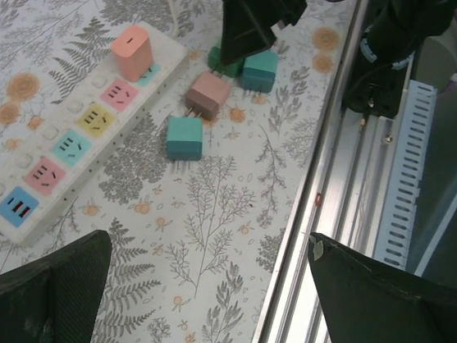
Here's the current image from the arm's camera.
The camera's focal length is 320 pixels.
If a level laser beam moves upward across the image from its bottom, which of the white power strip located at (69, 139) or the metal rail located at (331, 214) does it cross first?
The metal rail.
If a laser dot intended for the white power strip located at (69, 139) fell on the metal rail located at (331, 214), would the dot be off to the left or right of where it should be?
Right.
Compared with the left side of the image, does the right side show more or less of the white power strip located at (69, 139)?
Less.
